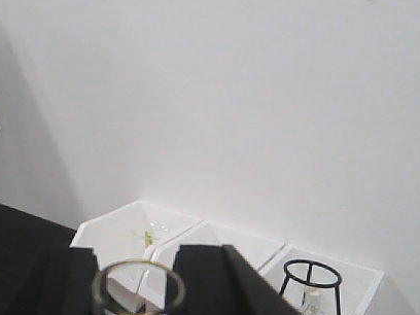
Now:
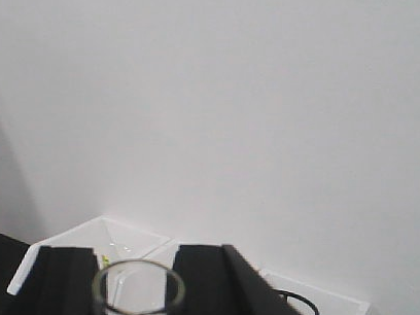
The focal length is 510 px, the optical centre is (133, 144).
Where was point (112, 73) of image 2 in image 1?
[150, 71]
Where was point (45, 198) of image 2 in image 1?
[85, 185]
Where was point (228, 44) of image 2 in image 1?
[257, 45]
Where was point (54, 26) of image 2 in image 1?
[96, 29]
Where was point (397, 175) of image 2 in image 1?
[409, 158]
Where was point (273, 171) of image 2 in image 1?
[298, 157]
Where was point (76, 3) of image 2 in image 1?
[118, 8]
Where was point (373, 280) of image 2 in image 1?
[387, 251]
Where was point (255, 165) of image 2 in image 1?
[282, 151]
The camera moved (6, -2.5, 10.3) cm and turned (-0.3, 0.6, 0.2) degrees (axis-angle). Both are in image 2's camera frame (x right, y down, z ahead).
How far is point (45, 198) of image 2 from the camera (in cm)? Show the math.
Same point in image 1: (85, 185)
Lens distortion: small
With the camera's turn undone = (85, 185) rotated by (0.3, -0.6, -0.2) degrees = (80, 183)
Disparity in x = 80 − 45 = 35 px
Pixels from centre = 80 − 133 = -53 px
Depth = (focal length × move right − pixels from centre × move ahead) ÷ disparity = (510 × 6 − (-53) × 10.3) ÷ 35 = (3060 − (-545.9)) ÷ 35 = 3605.9 ÷ 35 = 103.0 cm
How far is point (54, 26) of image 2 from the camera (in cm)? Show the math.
Same point in image 1: (96, 29)
Lens distortion: small
With the camera's turn undone = (96, 29) rotated by (0.3, -0.6, -0.2) degrees = (90, 26)
Disparity in x = 90 − 54 = 36 px
Pixels from centre = 90 − 133 = -43 px
Depth = (focal length × move right − pixels from centre × move ahead) ÷ disparity = (510 × 6 − (-43) × 10.3) ÷ 36 = (3060 − (-442.9)) ÷ 36 = 3502.9 ÷ 36 = 97.3 cm
